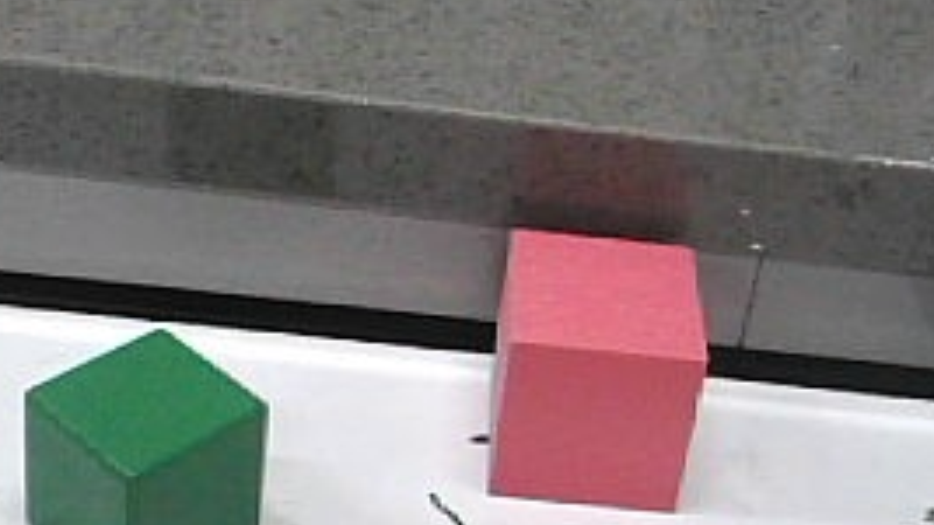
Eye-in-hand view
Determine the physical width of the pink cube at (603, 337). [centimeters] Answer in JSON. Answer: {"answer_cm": 6.0}
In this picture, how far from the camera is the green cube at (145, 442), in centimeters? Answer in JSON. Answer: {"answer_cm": 45.8}
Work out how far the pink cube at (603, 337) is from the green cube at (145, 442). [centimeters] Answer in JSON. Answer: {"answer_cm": 13.5}
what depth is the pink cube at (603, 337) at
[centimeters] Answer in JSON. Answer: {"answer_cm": 50.4}
